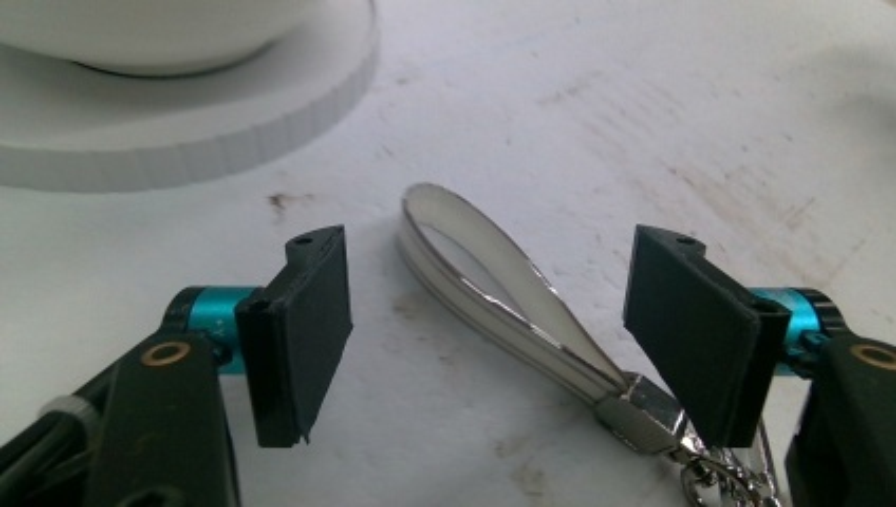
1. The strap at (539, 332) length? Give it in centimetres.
About 8.0 centimetres
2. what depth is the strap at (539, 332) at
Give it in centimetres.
About 12.0 centimetres
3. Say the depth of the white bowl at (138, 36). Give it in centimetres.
About 10.8 centimetres
